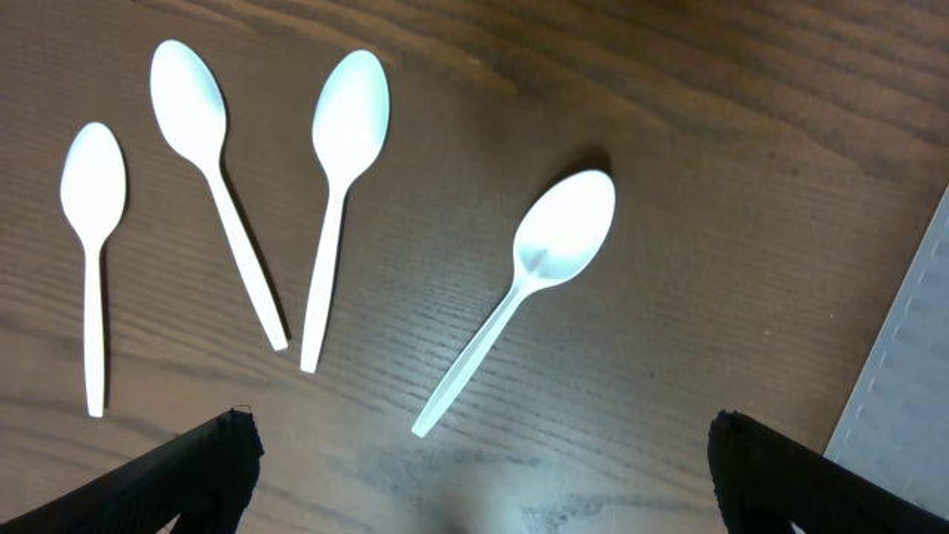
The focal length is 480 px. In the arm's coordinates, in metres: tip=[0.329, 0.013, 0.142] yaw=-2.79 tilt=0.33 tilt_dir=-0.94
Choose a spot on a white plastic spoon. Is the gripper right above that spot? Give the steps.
White plastic spoon: at (350, 119)
Where the gripper would land: (505, 291)
Offset right in the image ≈ -0.078 m
Offset up in the image ≈ 0.085 m
Image right, in the arm's axes = (cos(yaw), sin(yaw)) = (cos(-2.79), sin(-2.79)) = (-0.939, -0.344)
Image up, in the arm's axes = (-sin(yaw), cos(yaw)) = (0.344, -0.939)
Move = offset right * image right + offset up * image up = -0.078 * (-0.939, -0.344) + 0.085 * (0.344, -0.939) = (0.102, -0.053) m
Target = tip + move = (0.329, 0.013) + (0.102, -0.053) = (0.431, -0.040) m
Distance to move = sqrt(0.102^2 + (-0.053)^2) = 0.115 m
Lined up (within 0.02 m)? 0.115 >= 0.02, so no
